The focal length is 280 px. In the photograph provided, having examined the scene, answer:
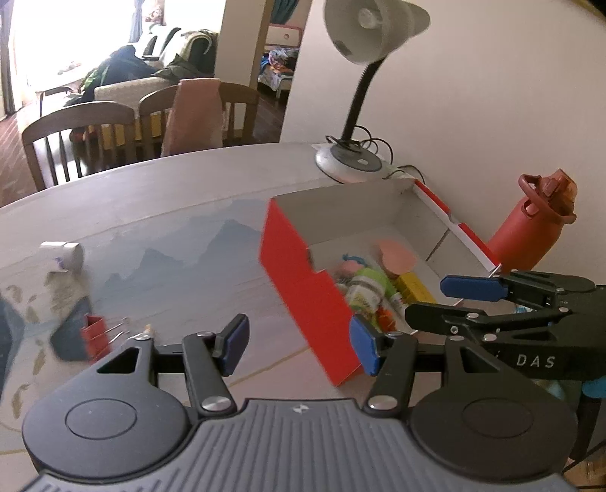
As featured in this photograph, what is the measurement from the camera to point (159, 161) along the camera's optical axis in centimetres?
50.4

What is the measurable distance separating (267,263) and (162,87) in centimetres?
163.5

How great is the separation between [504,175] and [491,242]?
214 millimetres

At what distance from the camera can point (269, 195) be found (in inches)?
19.55

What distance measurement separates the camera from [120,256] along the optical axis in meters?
0.341

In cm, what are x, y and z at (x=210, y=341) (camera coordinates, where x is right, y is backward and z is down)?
(-3.5, -10.2, 3.4)

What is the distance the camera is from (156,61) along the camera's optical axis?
1.765 m

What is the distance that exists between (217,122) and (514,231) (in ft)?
3.174

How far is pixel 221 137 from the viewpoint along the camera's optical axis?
0.990 meters

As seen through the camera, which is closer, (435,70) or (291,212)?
(291,212)

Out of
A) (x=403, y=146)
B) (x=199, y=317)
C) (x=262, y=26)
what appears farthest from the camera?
(x=262, y=26)

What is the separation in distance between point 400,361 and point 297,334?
0.845 ft

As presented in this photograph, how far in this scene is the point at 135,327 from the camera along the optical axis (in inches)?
11.11

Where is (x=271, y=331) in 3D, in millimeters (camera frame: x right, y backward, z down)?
(-34, -324, 92)

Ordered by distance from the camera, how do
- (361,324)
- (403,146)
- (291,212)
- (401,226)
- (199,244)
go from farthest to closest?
(403,146), (401,226), (199,244), (291,212), (361,324)

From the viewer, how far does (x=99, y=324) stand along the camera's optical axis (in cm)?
23.0

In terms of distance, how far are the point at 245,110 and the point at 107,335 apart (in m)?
0.947

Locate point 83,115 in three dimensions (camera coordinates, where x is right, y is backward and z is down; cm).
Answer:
(-68.7, -62.3, -43.6)

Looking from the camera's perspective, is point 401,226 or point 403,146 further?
point 403,146

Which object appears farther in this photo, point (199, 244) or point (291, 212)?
point (199, 244)

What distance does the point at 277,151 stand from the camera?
0.615 metres

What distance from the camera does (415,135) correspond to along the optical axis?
68.0 centimetres

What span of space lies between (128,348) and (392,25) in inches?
16.70
